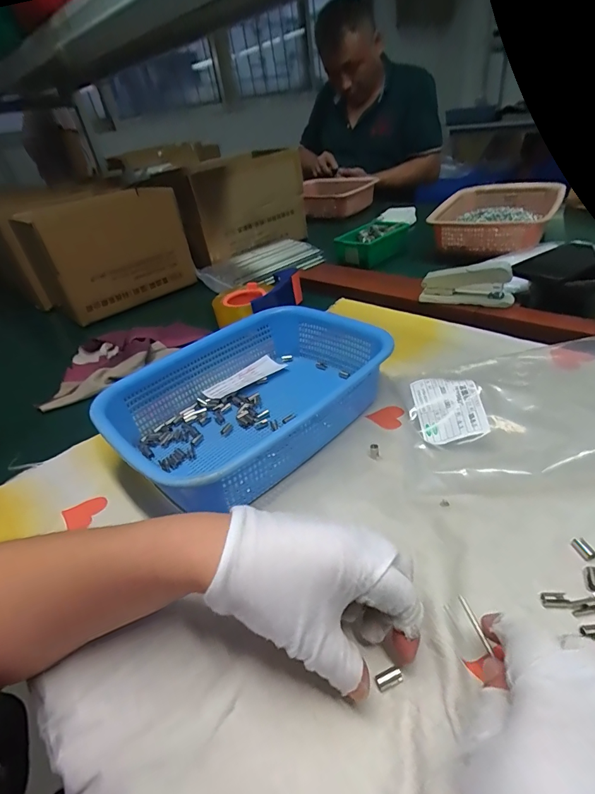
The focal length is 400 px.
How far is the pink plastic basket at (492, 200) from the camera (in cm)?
81.5
